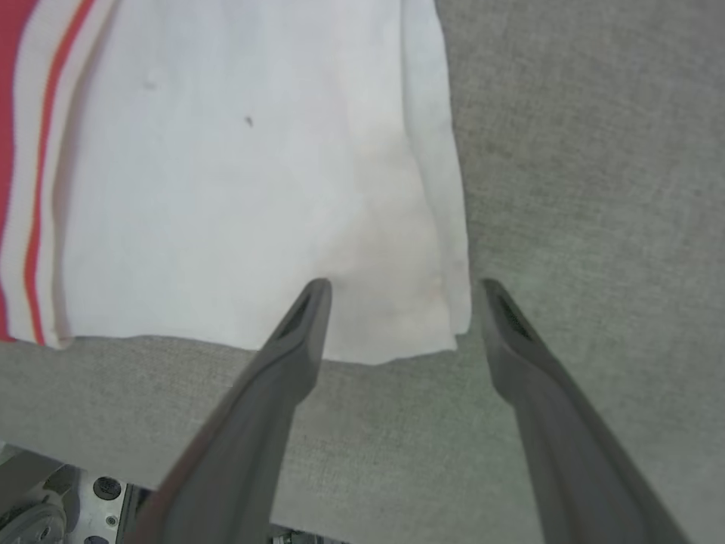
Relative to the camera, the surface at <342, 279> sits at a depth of 4.4 inches.
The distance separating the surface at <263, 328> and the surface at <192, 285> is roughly 1.0 inches.
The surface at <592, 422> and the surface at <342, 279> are 2.9 inches apart.
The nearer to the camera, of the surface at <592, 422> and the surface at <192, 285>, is the surface at <592, 422>.
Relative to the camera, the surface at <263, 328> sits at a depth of 4.7 inches.
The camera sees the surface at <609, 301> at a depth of 4.2 inches.
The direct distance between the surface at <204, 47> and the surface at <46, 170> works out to 2.3 inches.
